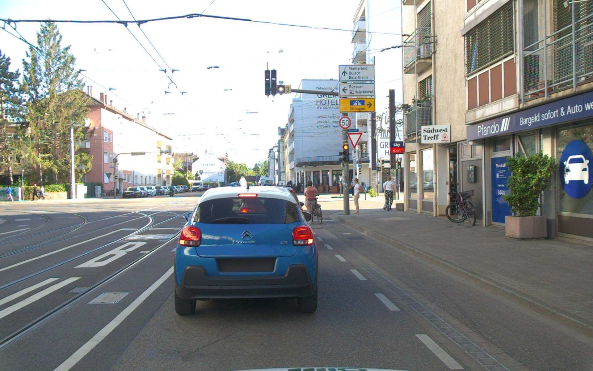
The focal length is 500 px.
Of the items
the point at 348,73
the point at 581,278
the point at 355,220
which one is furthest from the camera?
the point at 348,73

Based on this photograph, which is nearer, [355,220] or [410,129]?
[355,220]

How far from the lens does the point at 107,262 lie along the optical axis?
980 cm

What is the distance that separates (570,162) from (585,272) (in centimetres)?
433

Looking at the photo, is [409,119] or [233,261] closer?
[233,261]

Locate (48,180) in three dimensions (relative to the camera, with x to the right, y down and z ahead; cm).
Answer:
(-3461, -25, 6819)

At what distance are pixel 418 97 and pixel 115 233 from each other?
13.1 metres

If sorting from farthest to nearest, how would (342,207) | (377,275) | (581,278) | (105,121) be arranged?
(105,121)
(342,207)
(377,275)
(581,278)

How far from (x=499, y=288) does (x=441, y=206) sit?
12159 millimetres

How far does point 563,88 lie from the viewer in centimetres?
1004

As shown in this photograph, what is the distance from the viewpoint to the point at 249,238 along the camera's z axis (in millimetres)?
5581

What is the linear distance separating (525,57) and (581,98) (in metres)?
2.16

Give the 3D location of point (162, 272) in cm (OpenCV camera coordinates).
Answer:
(-246, 151, 880)

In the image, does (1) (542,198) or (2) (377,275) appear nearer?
(2) (377,275)

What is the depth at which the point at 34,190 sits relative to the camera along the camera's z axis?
56857 millimetres

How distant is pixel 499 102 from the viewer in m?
12.8

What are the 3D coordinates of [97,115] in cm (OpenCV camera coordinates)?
(-2800, -879, 6847)

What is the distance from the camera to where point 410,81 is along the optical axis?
73.2 ft

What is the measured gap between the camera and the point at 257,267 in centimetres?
548

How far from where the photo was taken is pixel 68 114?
68.2m

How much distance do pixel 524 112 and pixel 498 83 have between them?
142cm

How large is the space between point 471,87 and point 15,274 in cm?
1219

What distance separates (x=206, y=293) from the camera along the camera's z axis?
5.44m
